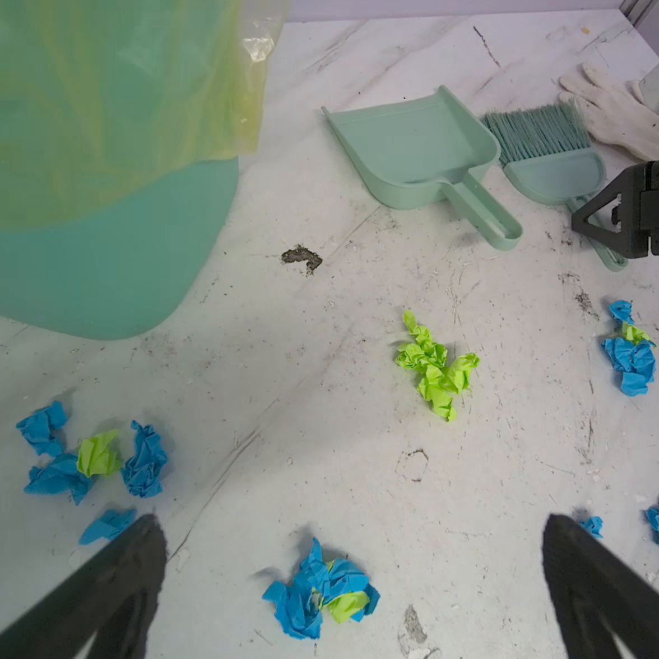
<question>Relative to the gripper in the camera image, which side does the mint green plastic dustpan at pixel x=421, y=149 leave unoccupied, right or left?</question>
<answer>Left.</answer>
<question>If I nudge the mint green plastic dustpan horizontally to decrease its separation from the gripper, does it move left or right?</question>
<answer>Left.</answer>
